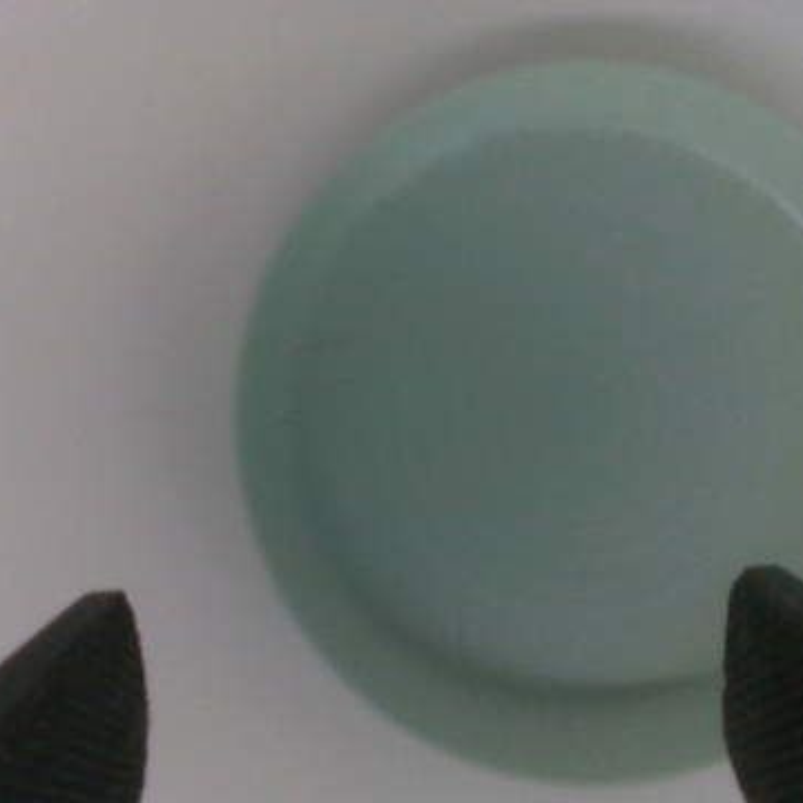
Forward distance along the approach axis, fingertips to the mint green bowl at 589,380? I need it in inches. around 6.4 inches
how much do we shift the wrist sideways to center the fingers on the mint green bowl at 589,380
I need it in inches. right: 1.8 inches
